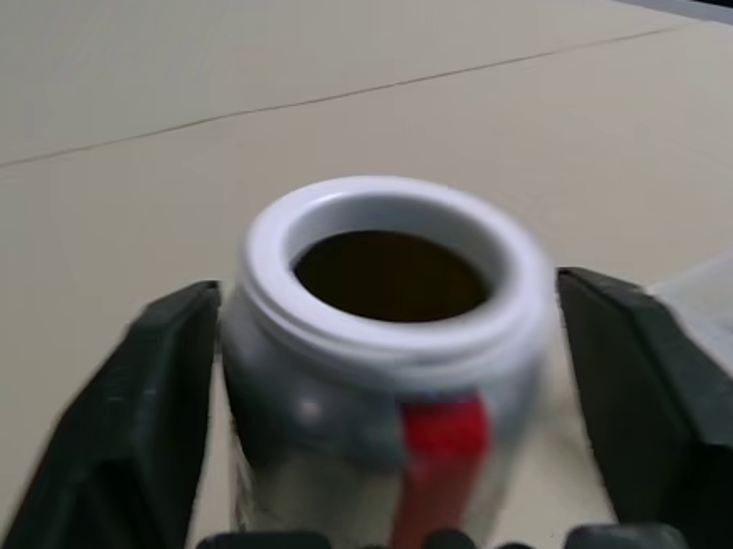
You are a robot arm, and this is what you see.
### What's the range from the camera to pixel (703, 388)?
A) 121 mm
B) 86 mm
B)

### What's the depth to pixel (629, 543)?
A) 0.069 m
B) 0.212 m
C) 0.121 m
A)

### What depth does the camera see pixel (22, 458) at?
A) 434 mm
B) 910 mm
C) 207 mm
C)

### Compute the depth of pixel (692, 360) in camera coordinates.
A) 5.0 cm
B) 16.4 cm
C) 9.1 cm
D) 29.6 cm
C)

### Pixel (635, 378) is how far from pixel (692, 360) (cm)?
0.8 cm.

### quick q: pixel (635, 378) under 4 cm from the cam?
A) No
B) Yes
A)

